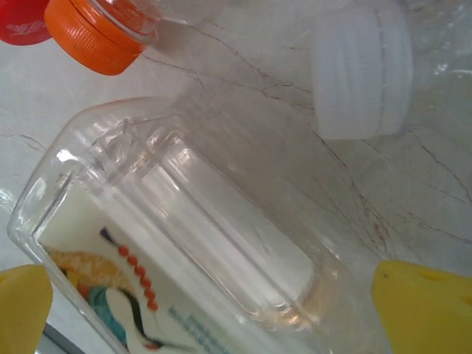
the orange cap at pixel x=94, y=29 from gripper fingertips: 0.08 meters
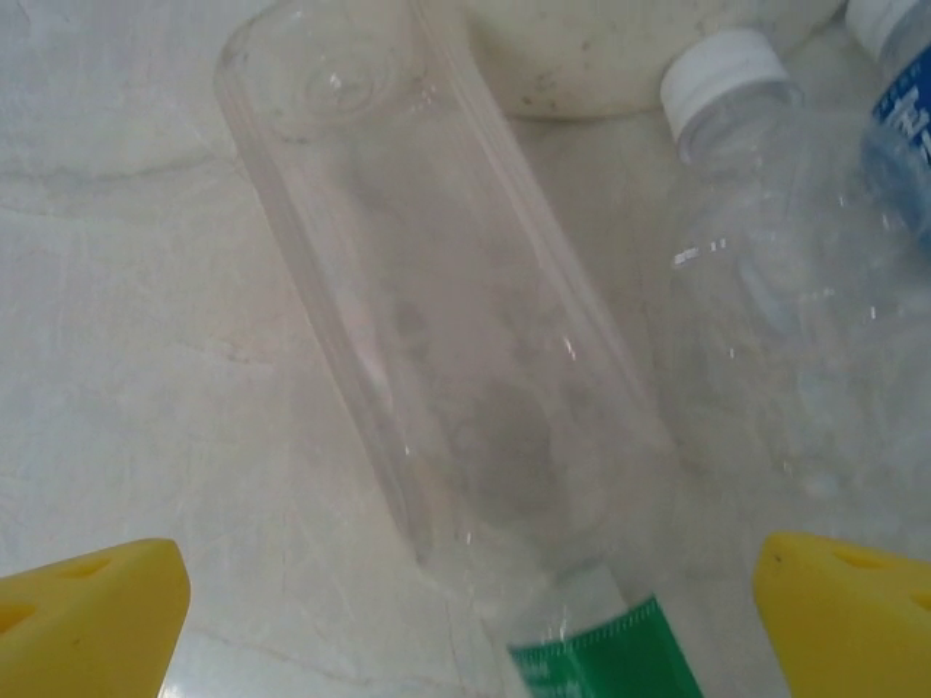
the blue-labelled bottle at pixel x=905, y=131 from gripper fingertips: 0.14 meters
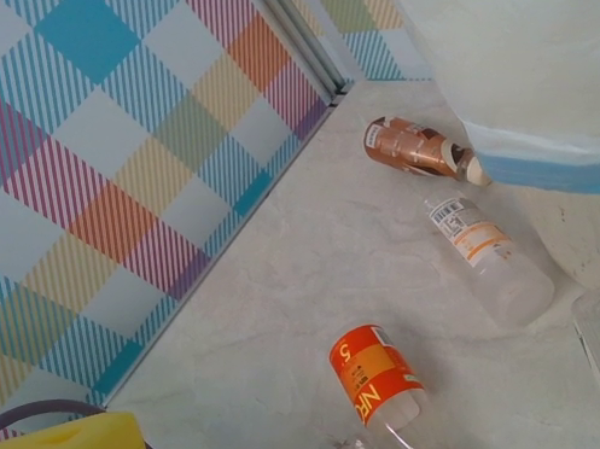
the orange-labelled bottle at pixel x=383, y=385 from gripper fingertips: 0.29 meters
